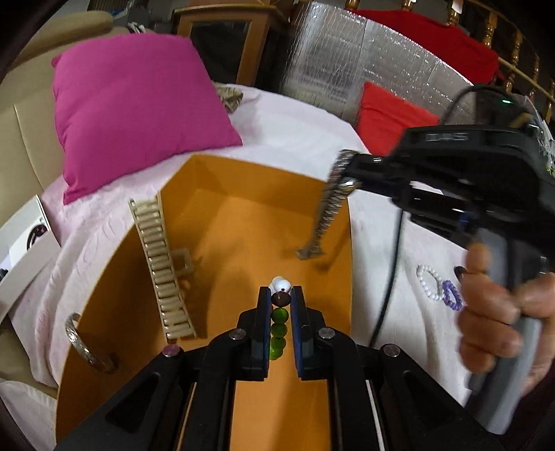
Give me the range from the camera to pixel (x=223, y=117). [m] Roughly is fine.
About 0.41 m from the camera.
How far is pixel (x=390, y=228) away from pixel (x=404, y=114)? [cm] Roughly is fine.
I'd say 73 cm.
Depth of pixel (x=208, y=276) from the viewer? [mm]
205 mm.
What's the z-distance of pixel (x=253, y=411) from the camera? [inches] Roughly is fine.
5 in, roughly.
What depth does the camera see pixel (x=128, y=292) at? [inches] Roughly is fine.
6 in or so.
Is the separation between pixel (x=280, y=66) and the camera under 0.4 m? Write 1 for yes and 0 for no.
0
